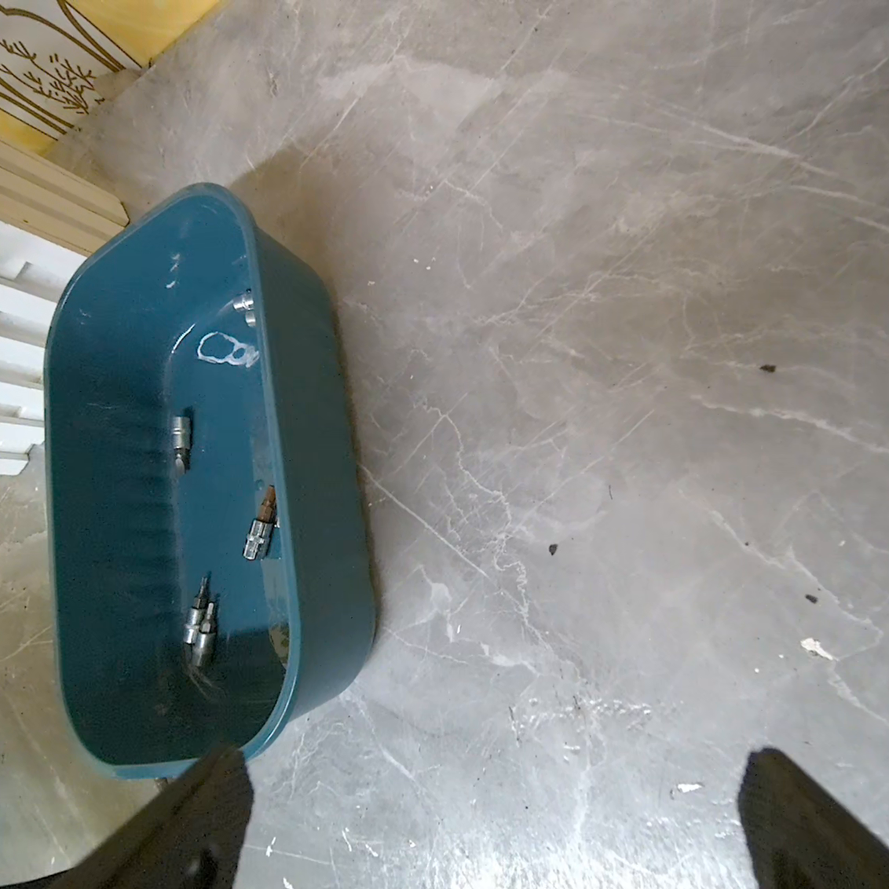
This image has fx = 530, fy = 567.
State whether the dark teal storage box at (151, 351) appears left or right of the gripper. left
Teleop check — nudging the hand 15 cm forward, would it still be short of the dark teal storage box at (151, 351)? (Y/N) Y
